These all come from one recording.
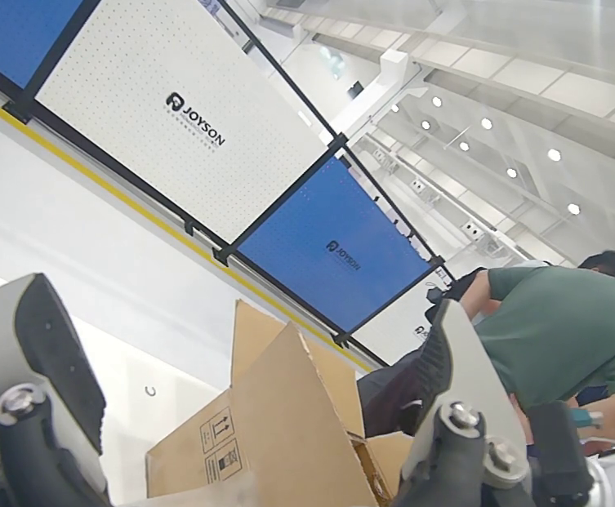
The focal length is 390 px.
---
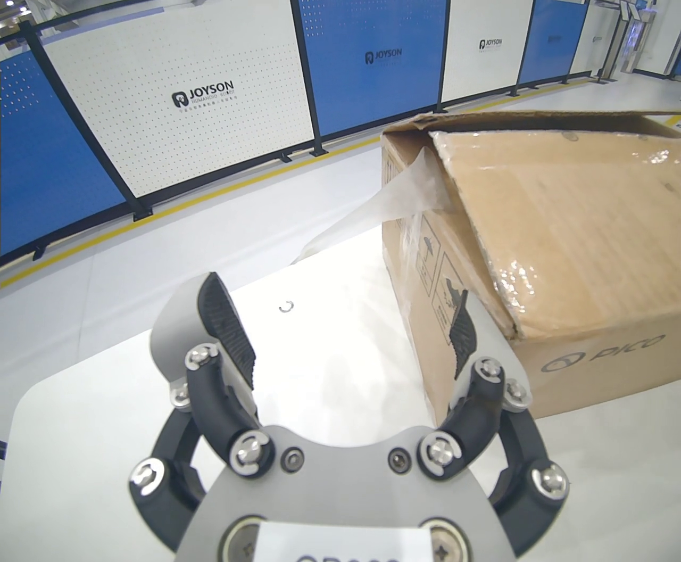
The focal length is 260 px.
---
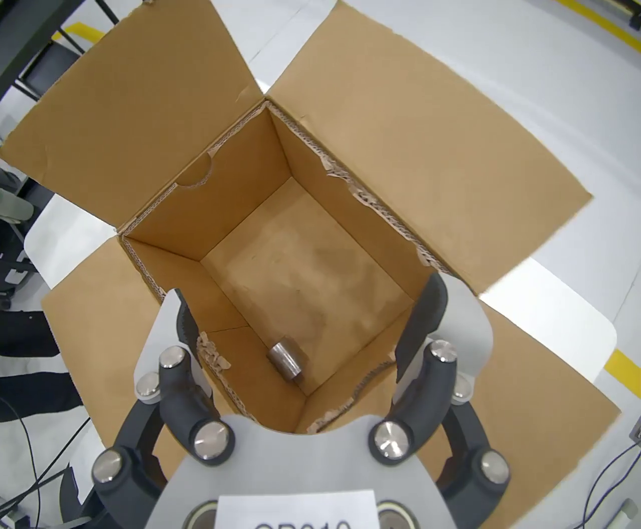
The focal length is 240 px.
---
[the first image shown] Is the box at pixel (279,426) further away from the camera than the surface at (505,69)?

no

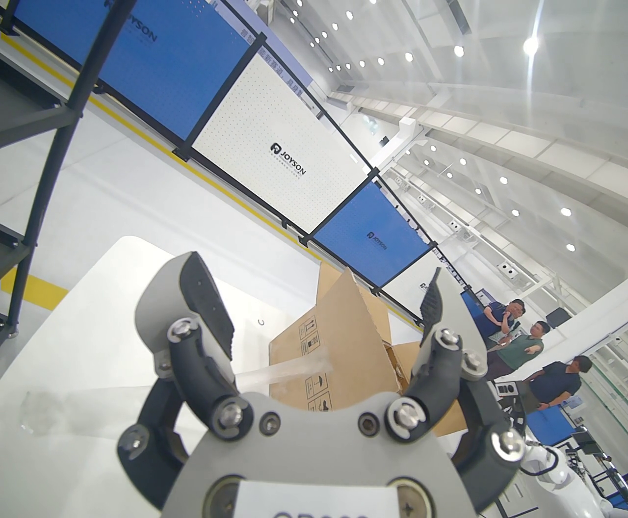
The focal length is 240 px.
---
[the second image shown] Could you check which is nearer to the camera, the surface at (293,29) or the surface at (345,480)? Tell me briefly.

The surface at (345,480), by the look of it.

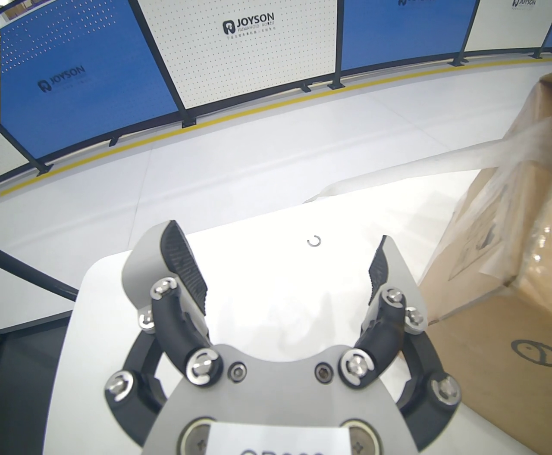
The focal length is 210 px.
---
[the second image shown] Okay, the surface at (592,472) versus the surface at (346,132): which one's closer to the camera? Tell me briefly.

It's the surface at (592,472).

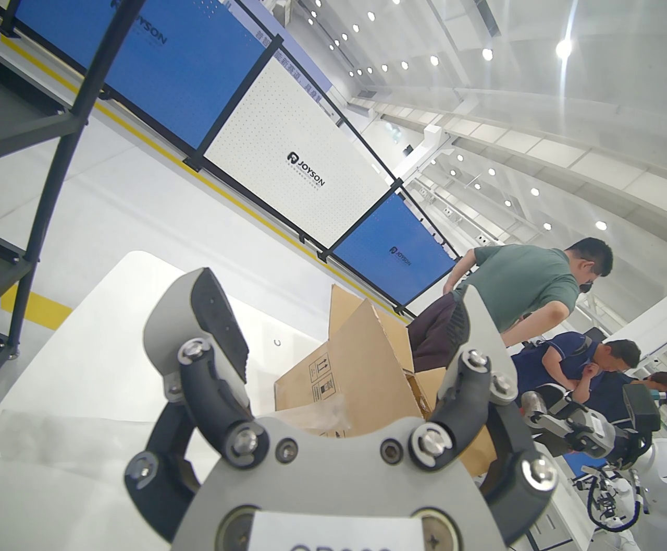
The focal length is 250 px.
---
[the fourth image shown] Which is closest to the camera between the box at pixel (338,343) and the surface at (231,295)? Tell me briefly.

Closer: the box at pixel (338,343)

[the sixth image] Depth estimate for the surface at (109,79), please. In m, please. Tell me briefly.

Somewhere near 1.6 m.

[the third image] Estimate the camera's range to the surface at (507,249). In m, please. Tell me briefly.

The depth is 0.2 m.

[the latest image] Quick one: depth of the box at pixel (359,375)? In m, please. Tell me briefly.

The box at pixel (359,375) sits about 0.3 m away.

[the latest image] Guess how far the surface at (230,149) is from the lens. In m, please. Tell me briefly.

About 2.0 m from the camera.

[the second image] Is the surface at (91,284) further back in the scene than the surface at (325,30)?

no

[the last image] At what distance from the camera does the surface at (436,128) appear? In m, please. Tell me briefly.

About 5.6 m from the camera.

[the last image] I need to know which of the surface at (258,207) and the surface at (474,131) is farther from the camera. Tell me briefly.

the surface at (474,131)

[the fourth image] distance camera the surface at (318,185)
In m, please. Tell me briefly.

Roughly 2.4 m.

